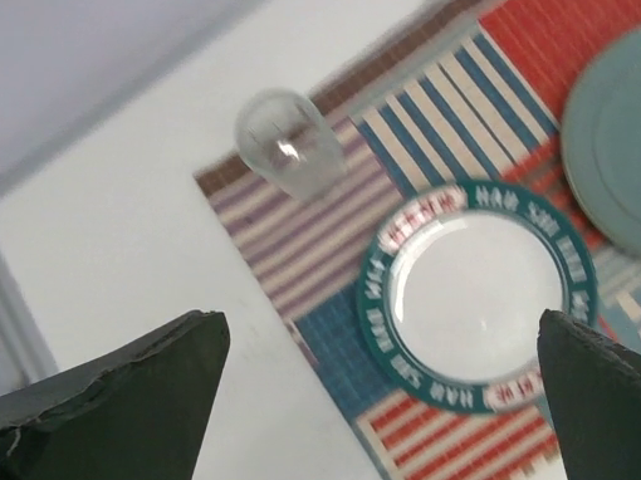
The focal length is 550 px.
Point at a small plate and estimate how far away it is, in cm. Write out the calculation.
Pixel: (476, 259)
Opposite edges: (403, 389), (543, 198)
Apparent span = √((543 - 403)² + (389 - 198)²) = 237 px
Actual span ≈ 20.0 cm
Distance from the camera = focal length × actual span / apparent span = 550 × 20.0 / 237 = 46.4 cm
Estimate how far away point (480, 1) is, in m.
0.514
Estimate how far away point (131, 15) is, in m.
0.492
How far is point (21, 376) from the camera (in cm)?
56.7
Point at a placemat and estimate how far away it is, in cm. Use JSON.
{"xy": [444, 108], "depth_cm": 50.6}
